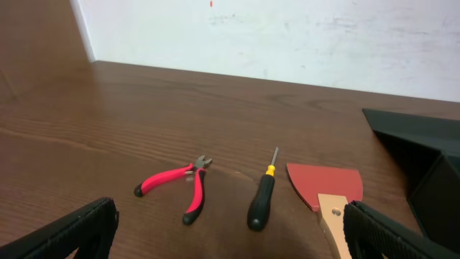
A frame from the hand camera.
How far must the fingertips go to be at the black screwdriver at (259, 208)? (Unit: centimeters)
18.0 centimeters.
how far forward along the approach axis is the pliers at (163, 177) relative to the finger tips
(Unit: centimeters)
17.6 centimeters.
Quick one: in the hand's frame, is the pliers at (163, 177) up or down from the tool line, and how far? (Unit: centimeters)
11.8 centimeters down.
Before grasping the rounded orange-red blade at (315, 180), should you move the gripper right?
Yes.
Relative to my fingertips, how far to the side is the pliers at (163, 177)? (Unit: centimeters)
8.9 centimeters left.
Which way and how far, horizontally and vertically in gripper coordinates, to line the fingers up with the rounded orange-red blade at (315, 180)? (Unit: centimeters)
10.9 centimeters right and 12.1 centimeters down.
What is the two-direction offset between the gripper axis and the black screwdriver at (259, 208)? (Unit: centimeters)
3.2 centimeters right and 12.3 centimeters down.
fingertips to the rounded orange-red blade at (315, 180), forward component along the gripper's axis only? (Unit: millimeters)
175 millimeters.
